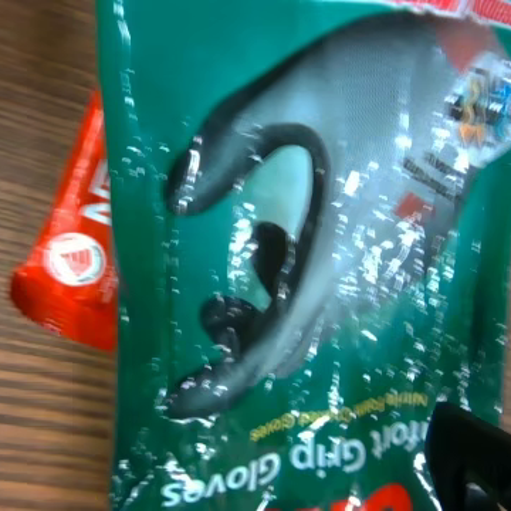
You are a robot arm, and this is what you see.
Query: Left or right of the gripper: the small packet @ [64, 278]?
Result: Left
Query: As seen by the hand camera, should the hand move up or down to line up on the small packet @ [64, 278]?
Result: Up
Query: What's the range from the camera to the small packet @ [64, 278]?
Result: Approx. 12.0 centimetres
